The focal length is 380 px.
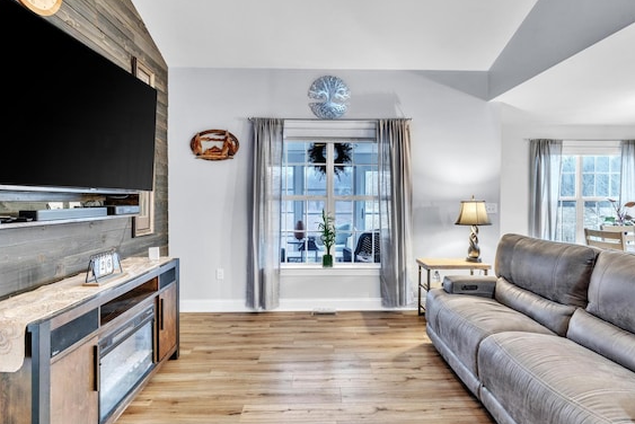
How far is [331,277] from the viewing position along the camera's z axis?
4277mm

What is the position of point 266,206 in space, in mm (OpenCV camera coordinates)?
(-552, -55, 4120)

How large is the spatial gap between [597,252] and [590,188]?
13.1ft

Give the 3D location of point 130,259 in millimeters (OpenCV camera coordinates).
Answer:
(-1438, 369, 2916)

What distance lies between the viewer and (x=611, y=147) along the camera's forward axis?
5365 millimetres

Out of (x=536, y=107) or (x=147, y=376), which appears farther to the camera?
(x=536, y=107)

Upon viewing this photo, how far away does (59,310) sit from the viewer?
1612mm

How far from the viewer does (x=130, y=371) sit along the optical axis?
7.57 feet

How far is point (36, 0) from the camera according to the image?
210cm

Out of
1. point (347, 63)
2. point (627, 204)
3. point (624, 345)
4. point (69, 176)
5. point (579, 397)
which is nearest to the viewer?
point (579, 397)

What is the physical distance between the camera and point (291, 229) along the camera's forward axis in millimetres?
4417

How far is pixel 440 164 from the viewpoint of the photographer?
4251mm

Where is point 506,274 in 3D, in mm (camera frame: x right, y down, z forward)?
(1536, 508, 3023)

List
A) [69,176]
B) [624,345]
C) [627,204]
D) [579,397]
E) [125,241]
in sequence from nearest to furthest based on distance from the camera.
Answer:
[579,397], [624,345], [69,176], [125,241], [627,204]

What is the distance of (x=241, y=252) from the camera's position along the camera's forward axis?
4.22 metres

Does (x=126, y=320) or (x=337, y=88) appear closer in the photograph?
(x=126, y=320)

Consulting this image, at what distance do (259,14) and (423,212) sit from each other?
2.64 m

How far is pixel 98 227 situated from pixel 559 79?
4.07 m

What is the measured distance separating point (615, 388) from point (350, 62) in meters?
3.58

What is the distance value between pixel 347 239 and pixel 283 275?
862mm

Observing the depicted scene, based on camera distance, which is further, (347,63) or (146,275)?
(347,63)

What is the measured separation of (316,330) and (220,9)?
3.13 metres

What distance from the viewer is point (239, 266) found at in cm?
422
